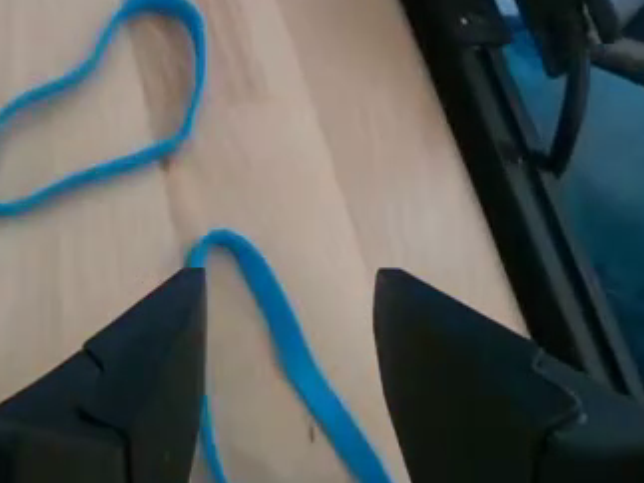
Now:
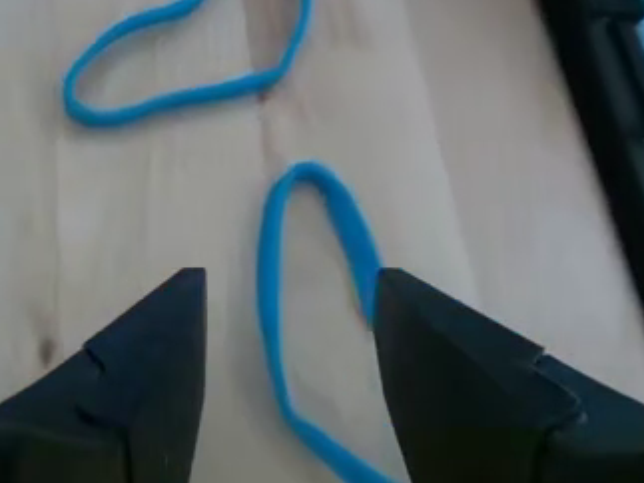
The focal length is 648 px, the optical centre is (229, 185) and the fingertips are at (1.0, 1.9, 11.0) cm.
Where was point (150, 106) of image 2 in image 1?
[54, 187]
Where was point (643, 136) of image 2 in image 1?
[515, 156]
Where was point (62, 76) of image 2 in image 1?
out of view
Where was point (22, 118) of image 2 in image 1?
out of view
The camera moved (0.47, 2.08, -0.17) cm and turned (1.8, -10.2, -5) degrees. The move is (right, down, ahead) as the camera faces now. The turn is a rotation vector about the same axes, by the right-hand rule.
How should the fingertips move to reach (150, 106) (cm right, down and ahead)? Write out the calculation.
Match in image 1: (54, 187)
Lens distortion: small
Corrected for the turn = (54, 187) rotated by (-1.8, 10.2, 5) degrees = (173, 197)
Disparity in y = 197 − 106 = 91 px
Pixels from centre = 197 − 185 = 12 px
Depth = (focal length × move down − pixels from centre × move ahead) ÷ disparity = (648 × 2.08 − 12 × (-0.17)) ÷ 91 = (1347.84 − (-2.04)) ÷ 91 = 1349.88 ÷ 91 = 14.8 cm
Right of the camera = (x − centre x) × depth ÷ focal length = (150 − 229) × 14.8 ÷ 648 = -1.8 cm
Down from the camera = (y − centre y) × depth ÷ focal length = (106 − 185) × 14.8 ÷ 648 = -1.8 cm
From the fingertips = (right, down, depth) − fingertips = (-1.8, -1.8, 14.8) − (1.0, 1.9, 11.0) = (-2.8, -3.7, 3.8) cm
Between the fingers? no
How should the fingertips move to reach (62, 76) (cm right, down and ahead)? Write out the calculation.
Match in image 1: out of view, so can't triangulate
Depth ≈ 14.7 cm
Right of the camera = (x − centre x) × depth ÷ focal length = (62 − 229) × 14.7 ÷ 648 = -3.8 cm
Down from the camera = (y − centre y) × depth ÷ focal length = (76 − 185) × 14.7 ÷ 648 = -2.5 cm
From the fingertips = (right, down, depth) − fingertips = (-3.8, -2.5, 14.7) − (1.0, 1.9, 11.0) = (-4.8, -4.4, 3.7) cm
Between the fingers? no
